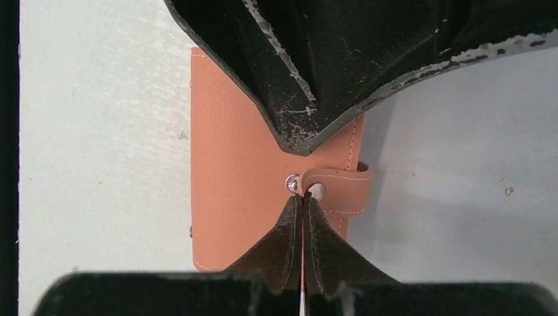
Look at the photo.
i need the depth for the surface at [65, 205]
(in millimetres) 211 millimetres
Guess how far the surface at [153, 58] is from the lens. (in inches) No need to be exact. 7 inches
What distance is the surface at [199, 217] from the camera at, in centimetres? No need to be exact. 17 centimetres
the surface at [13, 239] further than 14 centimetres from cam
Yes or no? yes
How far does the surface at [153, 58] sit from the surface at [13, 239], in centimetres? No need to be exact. 15 centimetres
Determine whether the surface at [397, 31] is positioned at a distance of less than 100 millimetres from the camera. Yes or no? yes
